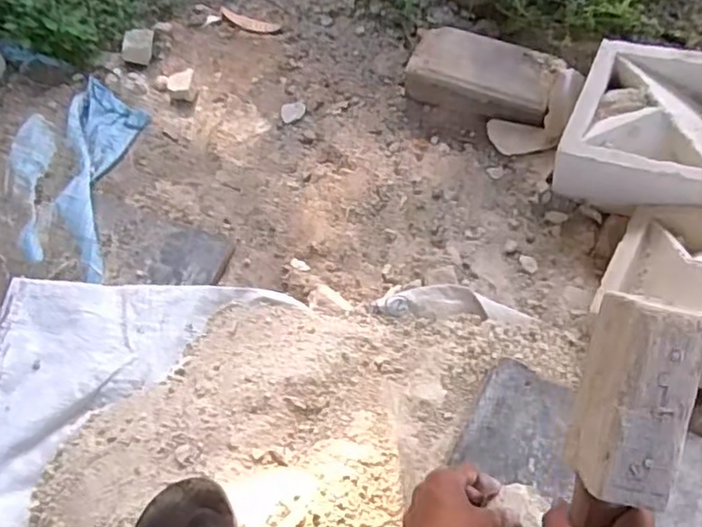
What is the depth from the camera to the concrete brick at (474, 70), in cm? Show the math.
Edges: (408, 59), (548, 100)
Real span across the line of sight ≈ 21.2 cm
Span in the image = √((548 − 408)² + (100 − 59)²) = 146 px
Focal length ≈ 630 px
Distance = focal length × real span / span in the image = 630 × 21.2 / 146 = 91.5 cm
